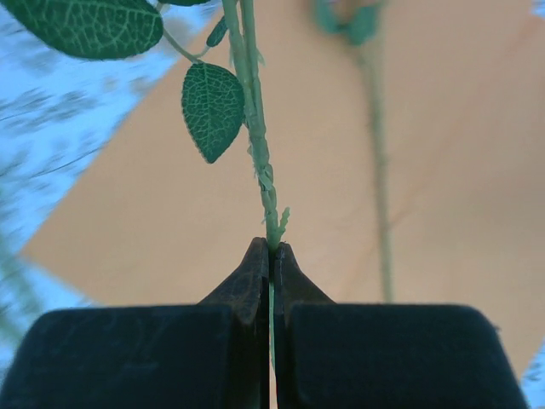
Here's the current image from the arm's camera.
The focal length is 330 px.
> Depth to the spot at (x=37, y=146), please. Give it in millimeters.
301 millimeters.
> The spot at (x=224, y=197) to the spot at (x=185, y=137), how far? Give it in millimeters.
70 millimeters.
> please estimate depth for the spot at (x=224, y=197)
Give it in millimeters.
338 millimeters.
